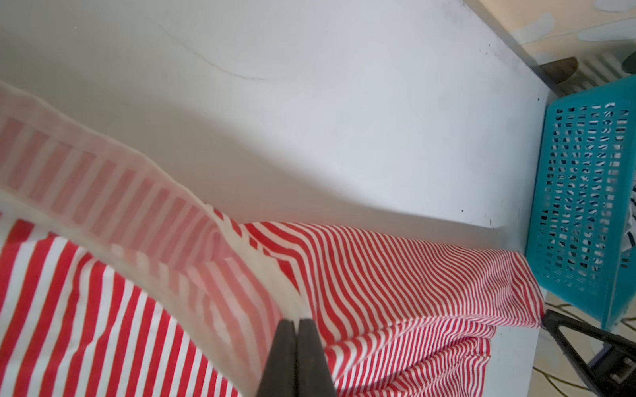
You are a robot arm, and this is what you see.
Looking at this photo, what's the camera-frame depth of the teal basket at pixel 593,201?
approximately 408 mm

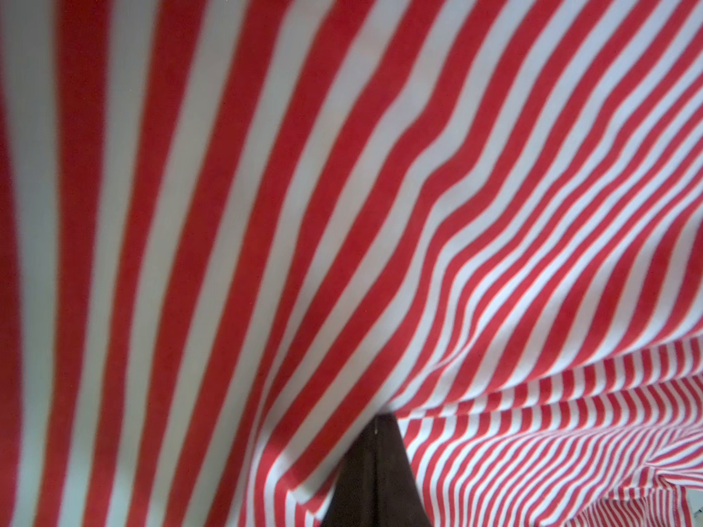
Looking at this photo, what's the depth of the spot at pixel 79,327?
approximately 66 mm

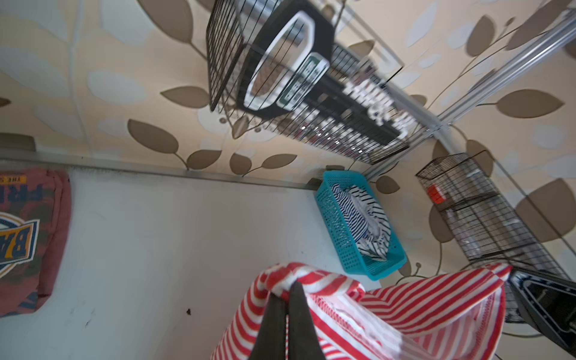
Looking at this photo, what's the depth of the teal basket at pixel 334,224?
approximately 679 mm

